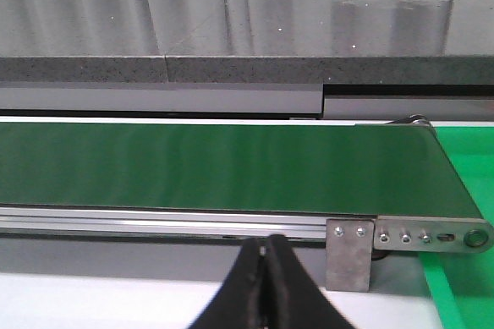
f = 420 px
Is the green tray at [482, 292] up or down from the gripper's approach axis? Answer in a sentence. To aim directly at the green tray at [482, 292], the end effector must shift, in its own frame, down.
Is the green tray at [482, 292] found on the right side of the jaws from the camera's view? Yes
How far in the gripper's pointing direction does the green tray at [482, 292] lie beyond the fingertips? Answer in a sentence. The approach depth from the fingertips to the green tray at [482, 292] is about 0.168 m.
